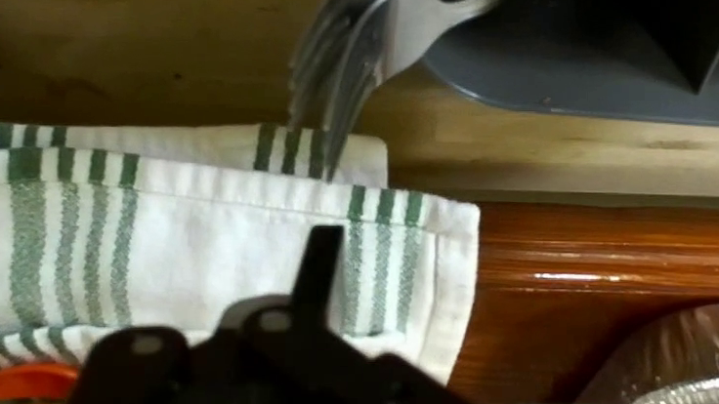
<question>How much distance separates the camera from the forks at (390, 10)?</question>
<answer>18.5 centimeters</answer>
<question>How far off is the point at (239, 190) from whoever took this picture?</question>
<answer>28.5 centimeters</answer>
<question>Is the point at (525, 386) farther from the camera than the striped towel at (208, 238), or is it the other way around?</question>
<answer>the point at (525, 386)</answer>
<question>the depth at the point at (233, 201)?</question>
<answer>28.5 centimeters</answer>
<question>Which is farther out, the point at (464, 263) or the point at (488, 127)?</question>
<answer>the point at (488, 127)</answer>
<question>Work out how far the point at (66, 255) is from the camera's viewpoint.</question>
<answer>29.1 centimeters</answer>
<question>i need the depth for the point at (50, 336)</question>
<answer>30.5 centimeters</answer>
